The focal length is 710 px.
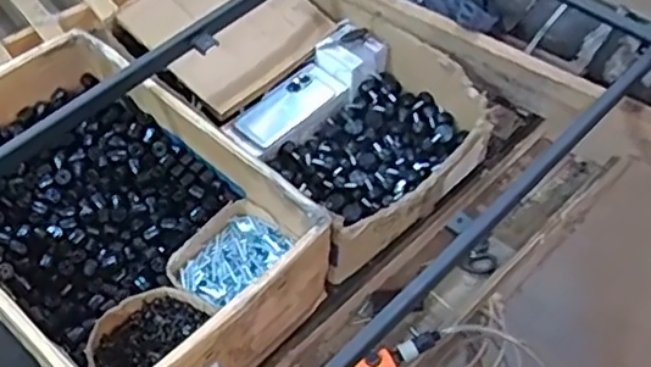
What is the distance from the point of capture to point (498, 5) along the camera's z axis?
1106mm

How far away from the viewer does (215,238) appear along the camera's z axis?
3.133 ft

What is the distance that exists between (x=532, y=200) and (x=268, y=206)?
44.8 centimetres

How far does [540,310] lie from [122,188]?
1183mm

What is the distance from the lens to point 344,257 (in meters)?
0.948

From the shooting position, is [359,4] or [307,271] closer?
[307,271]

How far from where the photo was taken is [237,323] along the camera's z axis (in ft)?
2.615

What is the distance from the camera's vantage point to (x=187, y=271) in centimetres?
92.2

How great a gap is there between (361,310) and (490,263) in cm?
21.3

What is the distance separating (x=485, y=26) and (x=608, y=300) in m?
1.023

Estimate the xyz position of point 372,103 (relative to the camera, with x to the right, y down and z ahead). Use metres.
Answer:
(0.072, -0.126, 1.133)

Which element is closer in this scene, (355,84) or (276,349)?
(276,349)

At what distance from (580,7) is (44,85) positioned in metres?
0.790

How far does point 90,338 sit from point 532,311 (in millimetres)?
1237

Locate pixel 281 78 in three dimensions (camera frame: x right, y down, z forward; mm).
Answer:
(-73, -166, 1129)

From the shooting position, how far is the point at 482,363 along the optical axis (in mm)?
1614

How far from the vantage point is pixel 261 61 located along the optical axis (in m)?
1.121

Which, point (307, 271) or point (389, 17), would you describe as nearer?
point (307, 271)

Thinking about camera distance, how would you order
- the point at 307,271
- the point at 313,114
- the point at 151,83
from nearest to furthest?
1. the point at 307,271
2. the point at 151,83
3. the point at 313,114

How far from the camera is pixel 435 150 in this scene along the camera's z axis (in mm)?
1085

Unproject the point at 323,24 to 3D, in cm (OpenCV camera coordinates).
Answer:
(-0.5, -25.8, 117.0)

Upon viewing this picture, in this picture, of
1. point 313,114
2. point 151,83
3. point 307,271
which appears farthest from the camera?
point 313,114

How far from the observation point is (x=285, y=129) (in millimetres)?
1083
